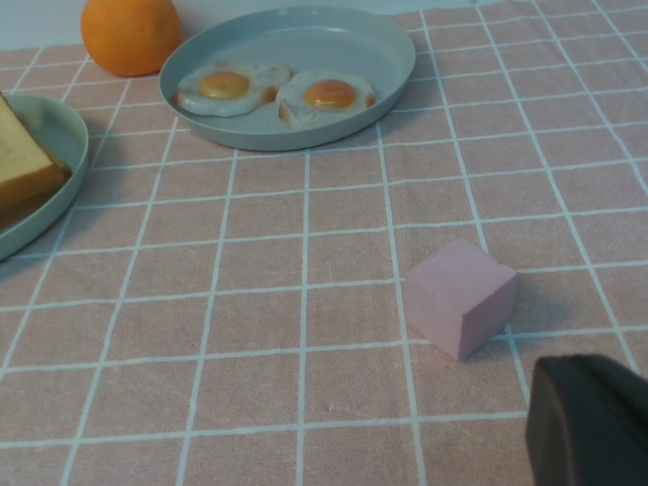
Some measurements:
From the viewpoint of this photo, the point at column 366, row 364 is 32 centimeters away.
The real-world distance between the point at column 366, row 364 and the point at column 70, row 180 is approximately 25 centimeters.
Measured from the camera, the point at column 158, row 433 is 30 centimeters away.
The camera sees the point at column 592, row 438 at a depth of 9 centimeters.
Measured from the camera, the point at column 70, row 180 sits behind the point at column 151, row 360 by 10 centimeters.
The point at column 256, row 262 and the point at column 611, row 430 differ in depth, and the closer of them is the point at column 611, row 430.
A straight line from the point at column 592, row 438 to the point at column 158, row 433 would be 25 centimeters long.
